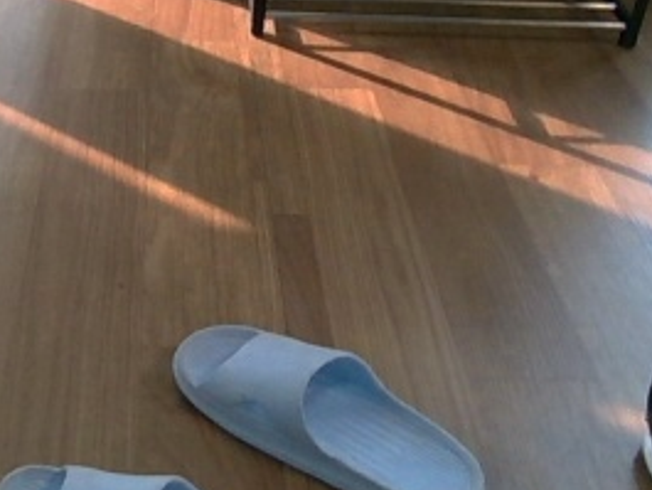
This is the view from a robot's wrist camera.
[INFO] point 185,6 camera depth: 50 in
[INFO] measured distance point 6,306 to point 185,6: 24 in
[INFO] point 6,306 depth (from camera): 31 in
